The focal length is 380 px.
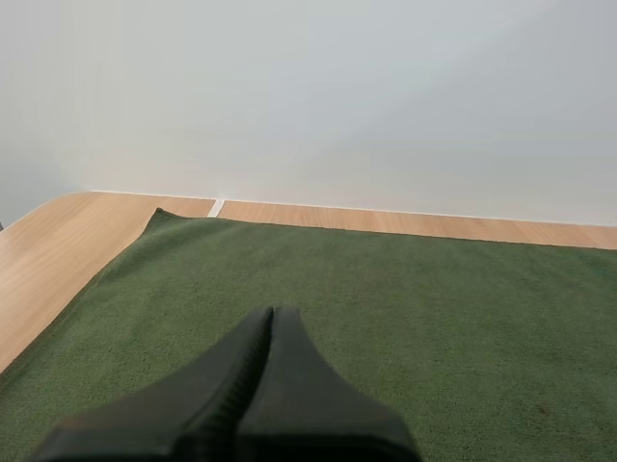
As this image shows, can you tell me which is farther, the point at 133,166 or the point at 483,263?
the point at 133,166

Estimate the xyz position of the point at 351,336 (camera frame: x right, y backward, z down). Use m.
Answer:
(0.028, -0.293, 0.085)

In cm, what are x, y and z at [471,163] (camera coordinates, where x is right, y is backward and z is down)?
(19.0, -45.3, -8.0)

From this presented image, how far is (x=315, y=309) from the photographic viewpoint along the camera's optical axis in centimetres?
31.8

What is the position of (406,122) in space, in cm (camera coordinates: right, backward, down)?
(10.6, -43.3, -12.3)

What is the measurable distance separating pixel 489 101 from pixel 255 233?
0.982 ft

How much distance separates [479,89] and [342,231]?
0.712 ft

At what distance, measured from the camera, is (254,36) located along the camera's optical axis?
0.393 meters

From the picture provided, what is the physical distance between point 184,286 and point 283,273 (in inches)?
3.60

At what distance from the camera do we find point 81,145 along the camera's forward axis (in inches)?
18.70

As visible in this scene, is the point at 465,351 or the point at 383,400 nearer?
the point at 383,400

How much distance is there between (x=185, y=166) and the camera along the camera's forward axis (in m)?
0.482

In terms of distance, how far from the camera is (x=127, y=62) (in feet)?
1.362

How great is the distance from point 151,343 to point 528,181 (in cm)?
45.1

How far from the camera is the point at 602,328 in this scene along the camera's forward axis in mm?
319

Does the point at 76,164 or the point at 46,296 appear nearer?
the point at 46,296

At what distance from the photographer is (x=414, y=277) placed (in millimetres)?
362

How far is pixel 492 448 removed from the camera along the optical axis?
0.221m

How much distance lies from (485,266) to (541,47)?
0.765ft

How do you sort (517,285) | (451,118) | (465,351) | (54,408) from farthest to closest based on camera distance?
(451,118)
(517,285)
(465,351)
(54,408)

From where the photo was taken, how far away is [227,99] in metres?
0.431

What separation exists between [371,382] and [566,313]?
0.205 metres

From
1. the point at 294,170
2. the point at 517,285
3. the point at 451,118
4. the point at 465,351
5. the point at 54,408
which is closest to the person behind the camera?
the point at 54,408
